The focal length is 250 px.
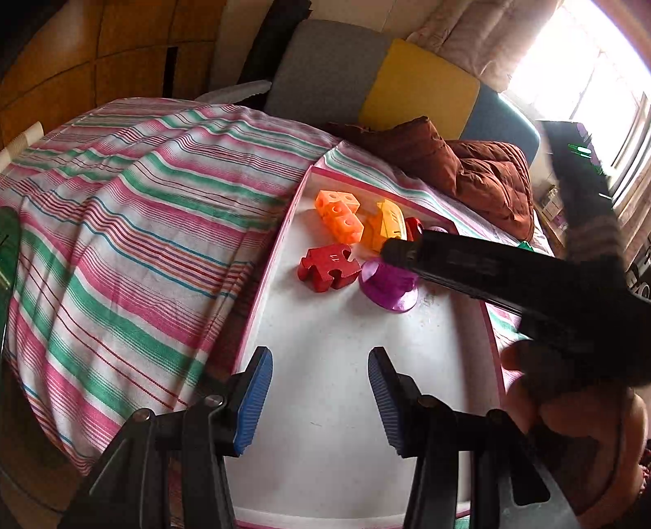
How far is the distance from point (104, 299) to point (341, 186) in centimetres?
25.1

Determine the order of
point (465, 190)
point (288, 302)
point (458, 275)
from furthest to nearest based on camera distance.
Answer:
1. point (465, 190)
2. point (288, 302)
3. point (458, 275)

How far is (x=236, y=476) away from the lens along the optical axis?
9.0 centimetres

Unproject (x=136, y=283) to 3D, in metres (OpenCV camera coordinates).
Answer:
(-0.139, 0.011, 0.148)

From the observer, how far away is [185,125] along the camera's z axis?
0.34 m

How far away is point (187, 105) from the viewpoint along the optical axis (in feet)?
1.35

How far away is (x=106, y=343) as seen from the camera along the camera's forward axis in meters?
0.11

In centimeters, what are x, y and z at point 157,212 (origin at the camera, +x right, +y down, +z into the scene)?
(-16.0, -5.3, 20.0)

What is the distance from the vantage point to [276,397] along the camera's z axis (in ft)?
0.42

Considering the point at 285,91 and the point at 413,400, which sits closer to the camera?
the point at 413,400

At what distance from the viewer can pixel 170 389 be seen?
11.0 cm

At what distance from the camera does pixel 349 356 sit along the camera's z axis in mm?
160

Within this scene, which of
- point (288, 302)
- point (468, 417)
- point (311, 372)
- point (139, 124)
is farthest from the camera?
point (139, 124)

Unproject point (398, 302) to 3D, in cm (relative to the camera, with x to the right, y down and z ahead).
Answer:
(6.1, 3.1, 20.2)

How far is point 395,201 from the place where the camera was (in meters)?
0.28

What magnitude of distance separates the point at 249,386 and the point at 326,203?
0.18 metres

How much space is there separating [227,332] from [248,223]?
0.11m

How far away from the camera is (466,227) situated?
0.38 m

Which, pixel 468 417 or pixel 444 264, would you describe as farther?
pixel 444 264

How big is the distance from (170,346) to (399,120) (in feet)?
3.25

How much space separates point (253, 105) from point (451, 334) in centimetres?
108.5

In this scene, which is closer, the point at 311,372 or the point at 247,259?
the point at 311,372

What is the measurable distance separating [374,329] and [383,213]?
4.73 inches
